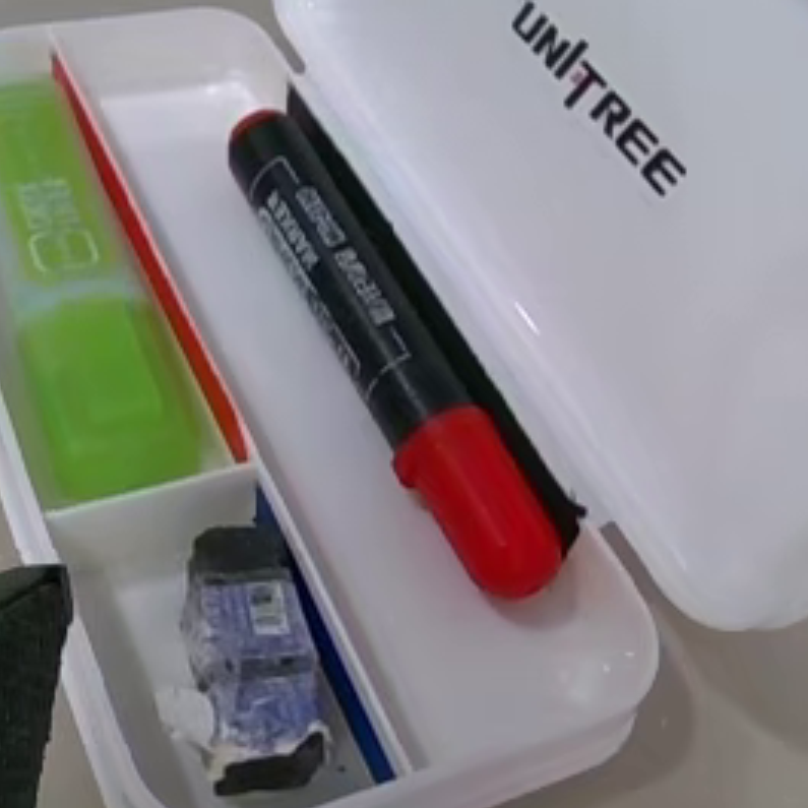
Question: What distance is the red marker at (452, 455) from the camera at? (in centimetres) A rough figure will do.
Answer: About 21 centimetres.

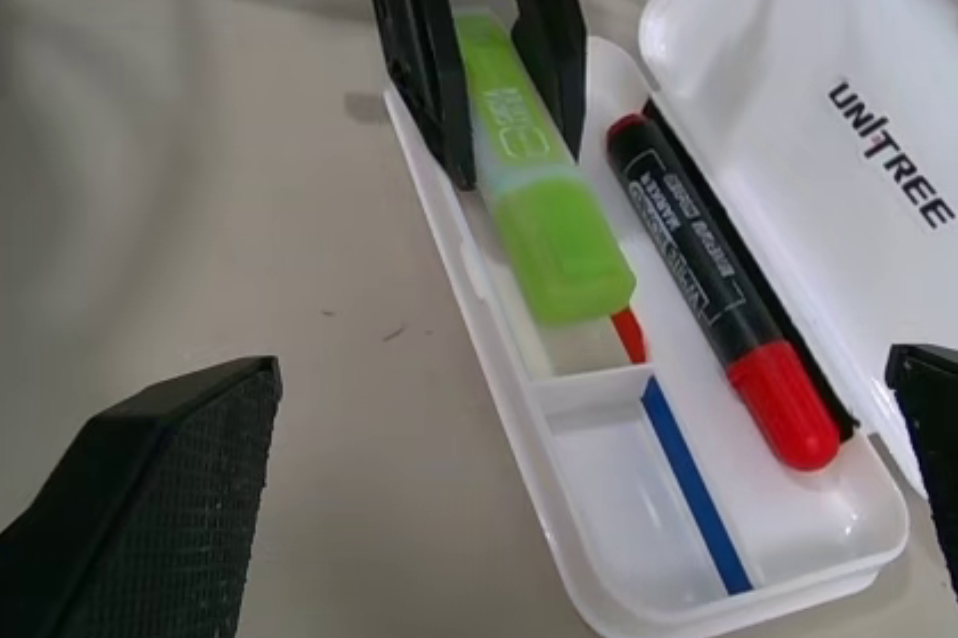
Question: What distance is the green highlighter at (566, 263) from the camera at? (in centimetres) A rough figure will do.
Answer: About 23 centimetres.

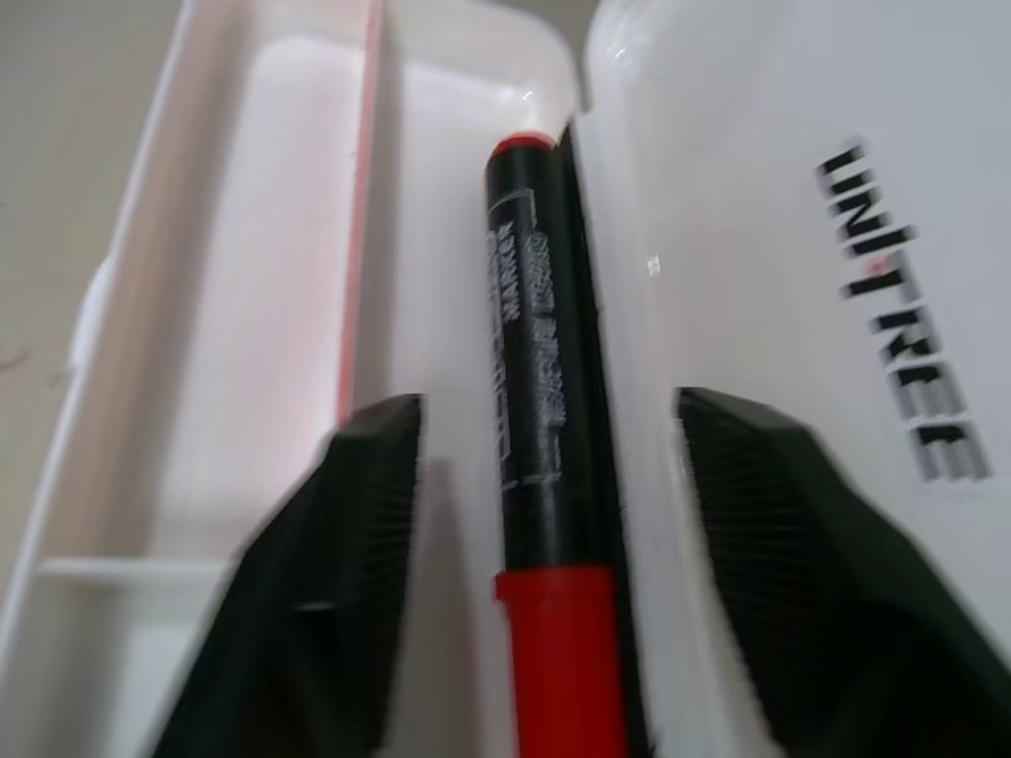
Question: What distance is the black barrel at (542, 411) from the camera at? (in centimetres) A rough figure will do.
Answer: About 11 centimetres.

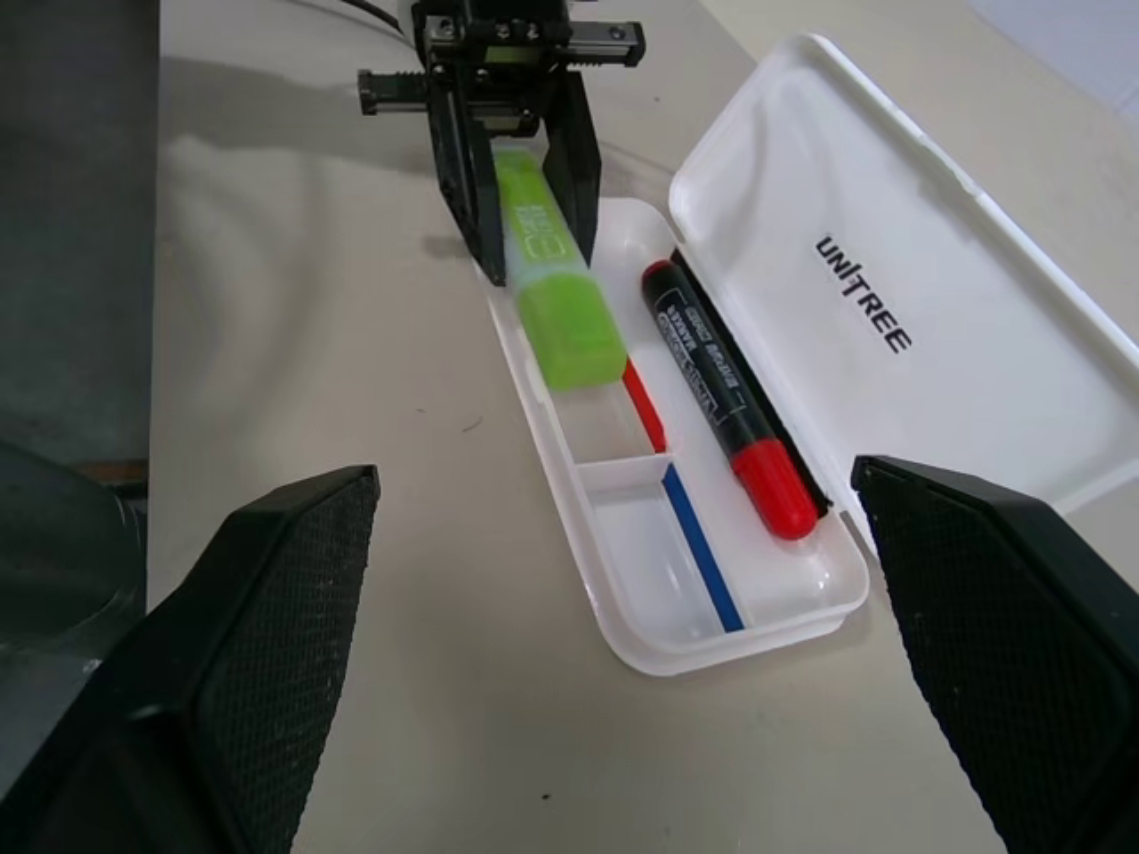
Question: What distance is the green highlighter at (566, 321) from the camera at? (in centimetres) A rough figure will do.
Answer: About 22 centimetres.

